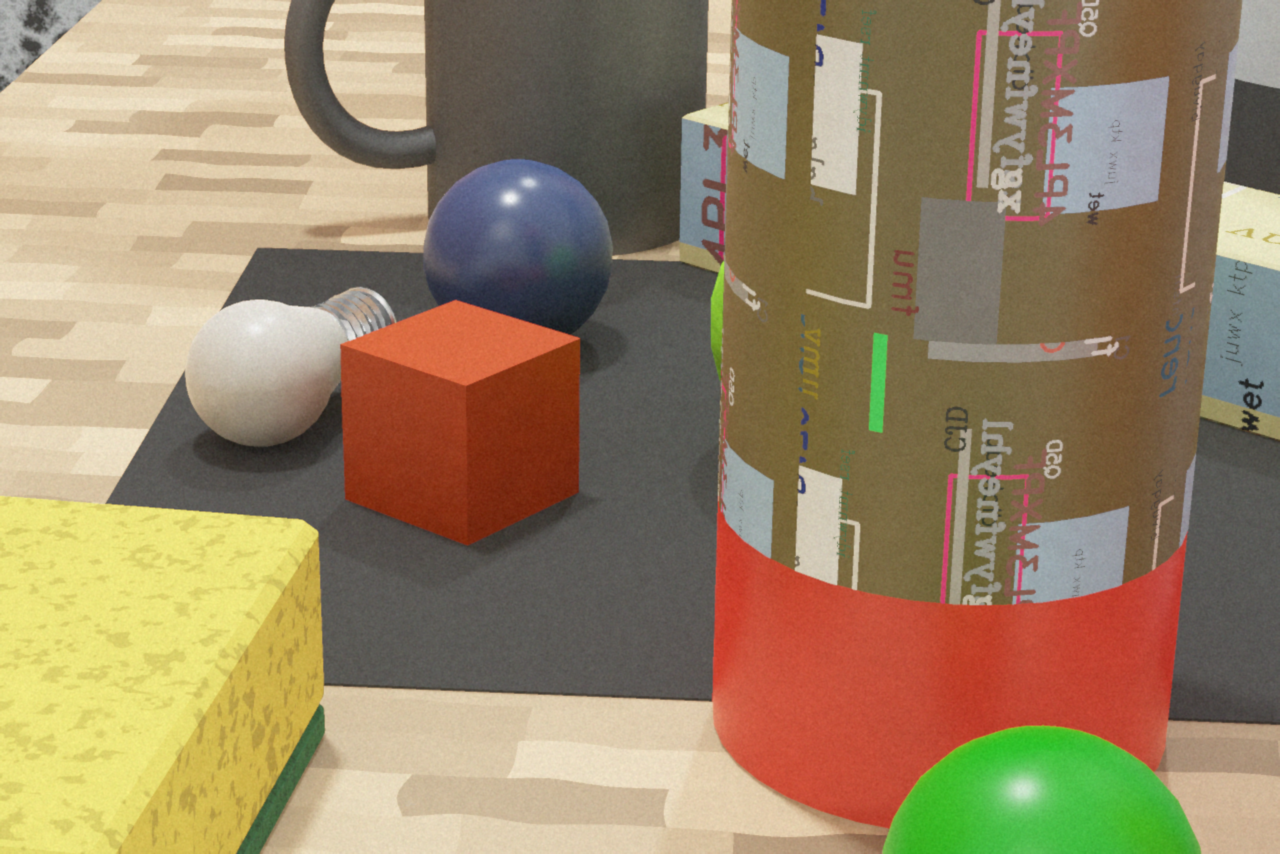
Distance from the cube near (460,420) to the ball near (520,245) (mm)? 88 mm
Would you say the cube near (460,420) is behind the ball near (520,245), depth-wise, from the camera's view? No
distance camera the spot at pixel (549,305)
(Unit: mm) 585 mm
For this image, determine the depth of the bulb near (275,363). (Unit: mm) 535 mm
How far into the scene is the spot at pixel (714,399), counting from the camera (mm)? 580 mm
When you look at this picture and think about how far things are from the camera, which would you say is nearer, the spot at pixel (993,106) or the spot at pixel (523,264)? The spot at pixel (993,106)
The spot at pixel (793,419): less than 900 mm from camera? Yes
